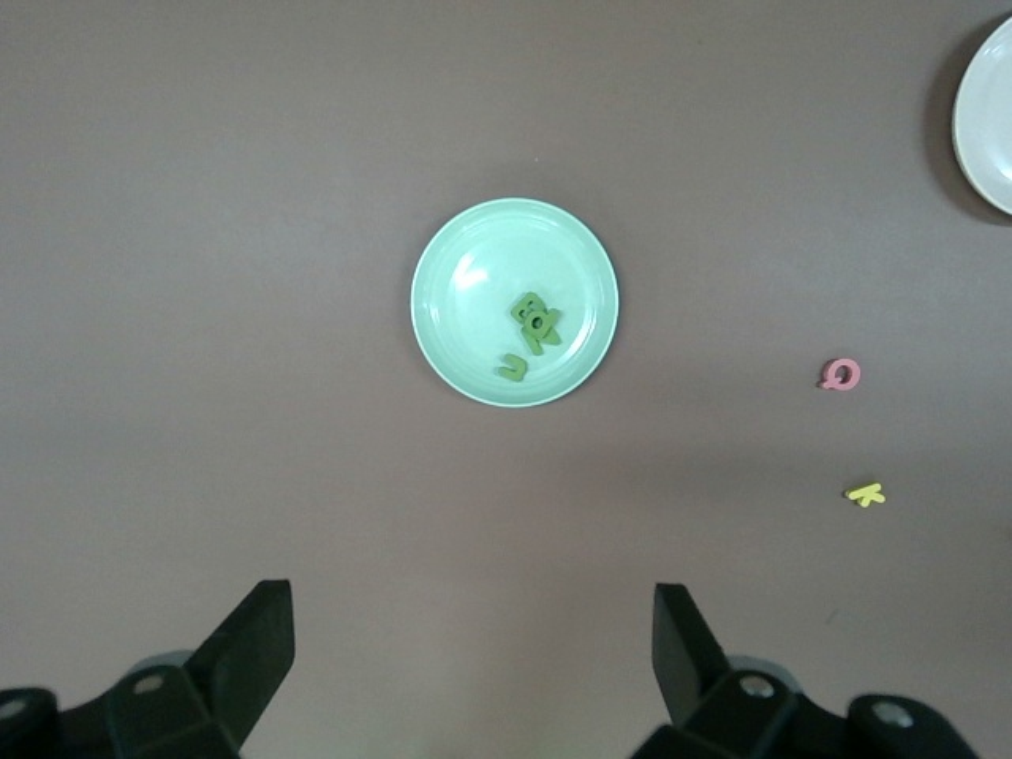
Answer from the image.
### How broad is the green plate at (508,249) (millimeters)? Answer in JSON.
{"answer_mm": 198}

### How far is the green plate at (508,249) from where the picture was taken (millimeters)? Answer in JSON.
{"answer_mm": 603}

